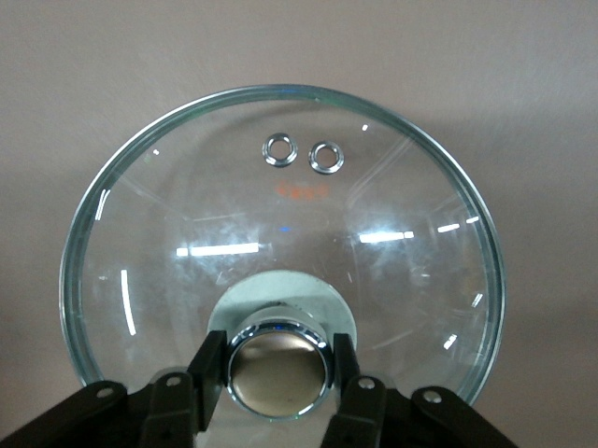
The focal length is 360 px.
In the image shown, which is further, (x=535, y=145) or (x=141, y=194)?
(x=535, y=145)

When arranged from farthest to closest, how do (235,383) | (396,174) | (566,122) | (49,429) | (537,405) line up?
(537,405), (566,122), (396,174), (235,383), (49,429)

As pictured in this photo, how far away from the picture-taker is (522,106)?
234 mm

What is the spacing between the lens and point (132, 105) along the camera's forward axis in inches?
9.23

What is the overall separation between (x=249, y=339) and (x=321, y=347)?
0.088 feet

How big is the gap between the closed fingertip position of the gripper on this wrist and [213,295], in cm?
8.1

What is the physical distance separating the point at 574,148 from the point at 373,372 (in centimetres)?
20.1

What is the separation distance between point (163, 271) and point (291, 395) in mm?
127

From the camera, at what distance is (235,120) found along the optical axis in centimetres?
21.2

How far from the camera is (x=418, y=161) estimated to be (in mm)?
213

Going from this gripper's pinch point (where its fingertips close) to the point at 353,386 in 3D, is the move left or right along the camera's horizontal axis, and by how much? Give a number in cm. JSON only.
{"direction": "right", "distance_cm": 2.7}

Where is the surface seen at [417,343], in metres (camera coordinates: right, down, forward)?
(0.076, 0.076, 0.236)

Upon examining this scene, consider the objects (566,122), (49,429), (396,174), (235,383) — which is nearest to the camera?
(49,429)

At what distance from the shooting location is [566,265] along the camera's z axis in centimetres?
26.1

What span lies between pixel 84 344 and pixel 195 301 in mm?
64

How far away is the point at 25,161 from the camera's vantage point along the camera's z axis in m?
0.24

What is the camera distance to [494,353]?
20.5cm

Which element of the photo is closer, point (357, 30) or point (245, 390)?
point (245, 390)

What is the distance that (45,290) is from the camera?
0.875 feet

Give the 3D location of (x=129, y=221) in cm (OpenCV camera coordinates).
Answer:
(-10.5, -0.4, 22.0)

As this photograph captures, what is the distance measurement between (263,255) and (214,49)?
133mm

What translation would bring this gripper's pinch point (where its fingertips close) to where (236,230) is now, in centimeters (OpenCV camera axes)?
(-2.9, -6.1, 5.8)

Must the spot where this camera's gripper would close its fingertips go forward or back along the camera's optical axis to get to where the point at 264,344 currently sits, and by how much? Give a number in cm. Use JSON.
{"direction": "back", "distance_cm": 3.0}

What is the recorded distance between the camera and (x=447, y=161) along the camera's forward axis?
20.0 centimetres

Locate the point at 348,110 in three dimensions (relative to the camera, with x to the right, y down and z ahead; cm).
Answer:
(2.7, -6.8, 21.0)

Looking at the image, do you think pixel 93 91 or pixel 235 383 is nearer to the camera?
pixel 235 383
